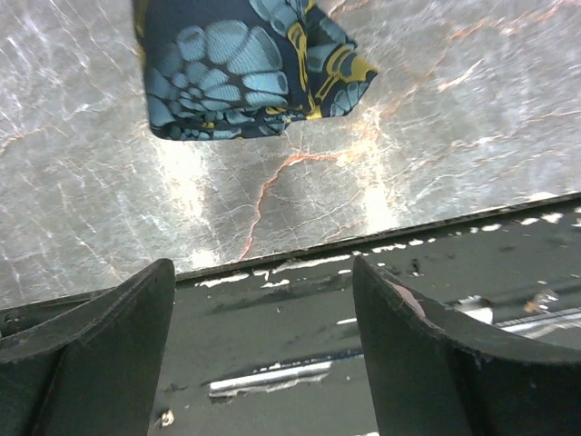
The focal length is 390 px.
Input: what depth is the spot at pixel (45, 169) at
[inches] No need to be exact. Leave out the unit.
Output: 8
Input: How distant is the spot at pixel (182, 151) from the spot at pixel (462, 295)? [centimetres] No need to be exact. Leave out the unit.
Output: 17
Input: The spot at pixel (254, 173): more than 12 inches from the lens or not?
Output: no
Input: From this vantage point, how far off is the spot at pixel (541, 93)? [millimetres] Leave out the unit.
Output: 205
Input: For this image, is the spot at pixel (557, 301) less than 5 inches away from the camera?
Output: no
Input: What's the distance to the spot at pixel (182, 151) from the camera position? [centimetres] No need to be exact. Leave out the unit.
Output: 20
